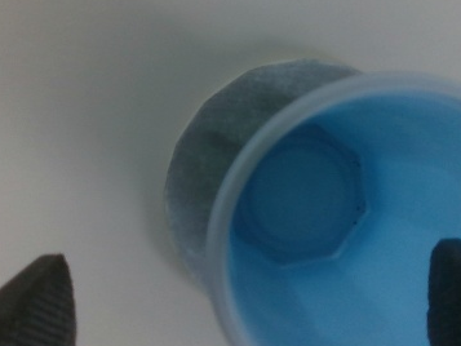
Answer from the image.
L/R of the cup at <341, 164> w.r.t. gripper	Right.
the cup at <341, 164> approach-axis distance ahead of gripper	7.8 cm.
